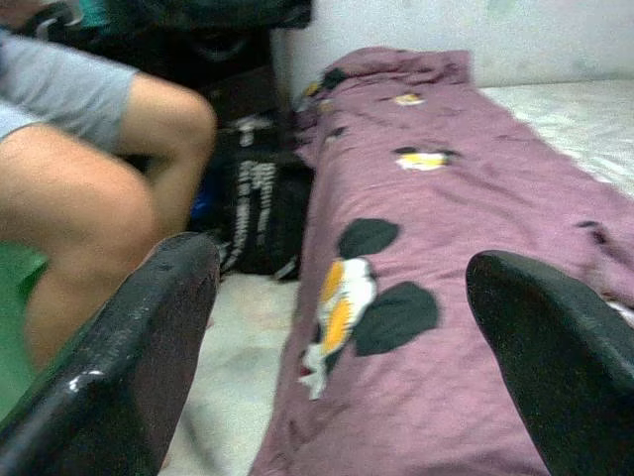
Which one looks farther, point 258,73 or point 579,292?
point 258,73

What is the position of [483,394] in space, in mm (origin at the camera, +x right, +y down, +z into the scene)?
(129, 122, 312)

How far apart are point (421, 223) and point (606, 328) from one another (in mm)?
514

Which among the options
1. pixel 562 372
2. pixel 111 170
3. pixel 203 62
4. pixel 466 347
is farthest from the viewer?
pixel 203 62

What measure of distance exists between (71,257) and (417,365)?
0.38m

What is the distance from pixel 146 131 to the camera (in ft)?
2.42

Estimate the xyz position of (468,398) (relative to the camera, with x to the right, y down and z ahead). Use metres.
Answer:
(0.116, 0.125, 0.310)

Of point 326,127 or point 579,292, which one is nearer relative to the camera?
point 579,292

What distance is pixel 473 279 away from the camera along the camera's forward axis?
0.10m

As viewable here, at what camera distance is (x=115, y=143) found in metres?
0.73

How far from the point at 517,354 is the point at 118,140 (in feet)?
2.59

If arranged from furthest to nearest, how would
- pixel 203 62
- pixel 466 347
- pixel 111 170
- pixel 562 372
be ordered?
pixel 203 62 > pixel 111 170 > pixel 466 347 > pixel 562 372

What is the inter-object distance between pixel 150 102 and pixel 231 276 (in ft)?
1.98

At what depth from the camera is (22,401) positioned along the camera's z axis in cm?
5.3

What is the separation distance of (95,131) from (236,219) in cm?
48.7

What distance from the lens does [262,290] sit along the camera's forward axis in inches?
44.85

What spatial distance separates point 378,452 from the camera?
0.987 ft

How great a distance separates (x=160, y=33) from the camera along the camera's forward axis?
3.177 feet

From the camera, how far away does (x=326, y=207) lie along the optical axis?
2.481ft

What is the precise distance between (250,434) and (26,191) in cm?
58.8

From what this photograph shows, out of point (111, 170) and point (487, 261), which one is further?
point (111, 170)

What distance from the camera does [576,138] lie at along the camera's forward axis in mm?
903

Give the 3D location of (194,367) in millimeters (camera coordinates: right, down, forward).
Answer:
(-28, 29, 89)
